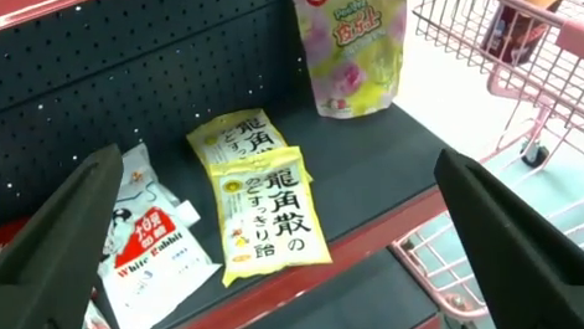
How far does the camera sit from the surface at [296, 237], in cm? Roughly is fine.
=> The surface at [296, 237] appears at a camera distance of 50 centimetres.
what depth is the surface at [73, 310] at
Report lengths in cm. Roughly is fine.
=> The camera sees the surface at [73, 310] at a depth of 8 centimetres.
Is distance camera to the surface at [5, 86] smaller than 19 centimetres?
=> No.
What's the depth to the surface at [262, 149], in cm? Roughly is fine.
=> The distance between the lens and the surface at [262, 149] is 61 centimetres.
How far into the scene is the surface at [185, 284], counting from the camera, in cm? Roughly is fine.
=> The camera is separated from the surface at [185, 284] by 47 centimetres.
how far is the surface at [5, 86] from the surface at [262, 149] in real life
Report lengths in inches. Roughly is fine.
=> The distance separating the surface at [262, 149] and the surface at [5, 86] is roughly 13 inches.
